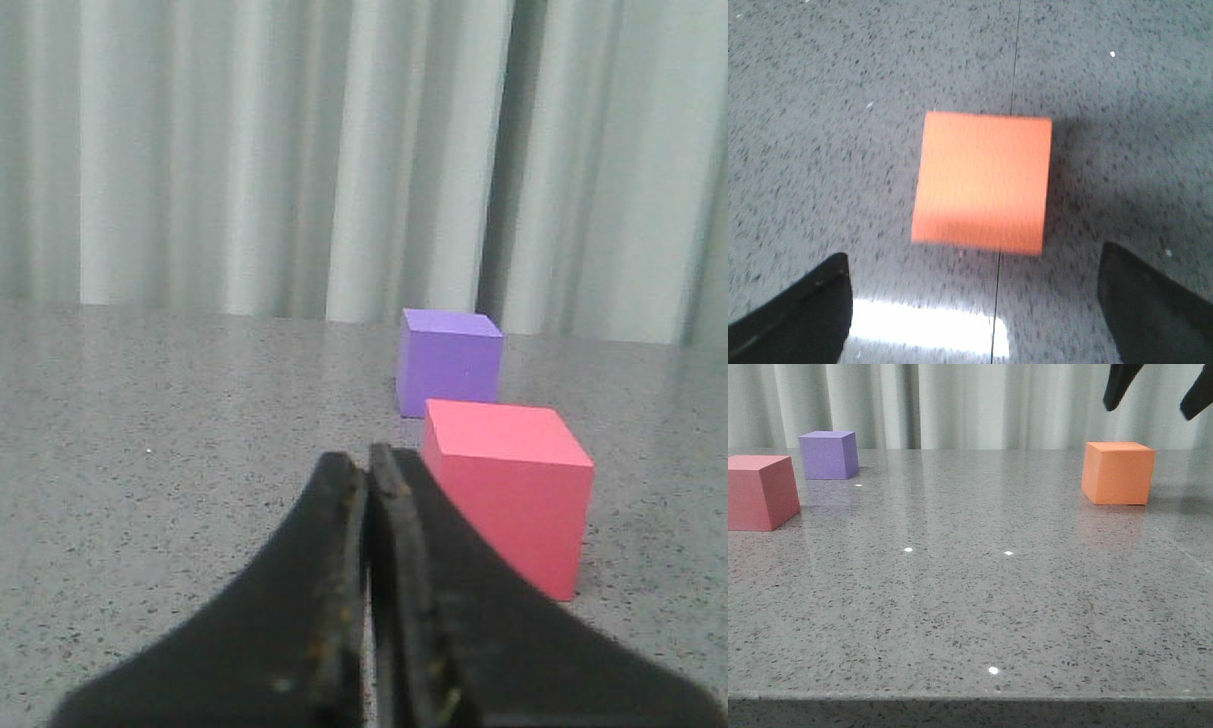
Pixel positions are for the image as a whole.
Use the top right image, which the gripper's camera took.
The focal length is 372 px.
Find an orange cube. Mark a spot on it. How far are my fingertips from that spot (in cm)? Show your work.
Where the fingertips would meet: pixel (977, 276), depth ≈ 11.7 cm
Orange cube: pixel (983, 181), depth ≈ 17.2 cm
Forward = object depth - fingertip depth = 17.2 - 11.7 = 5.5 cm
Right of the fingertips ≈ 0.4 cm
Down from the fingertips ≈ -2.8 cm
Distance = sqrt(forward^2 + right^2 + down^2) = sqrt(5.5^2 + 0.4^2 + (-2.8)^2) = 6.2 cm
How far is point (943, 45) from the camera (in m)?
0.254
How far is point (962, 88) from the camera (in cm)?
24.7
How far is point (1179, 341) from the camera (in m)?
0.075
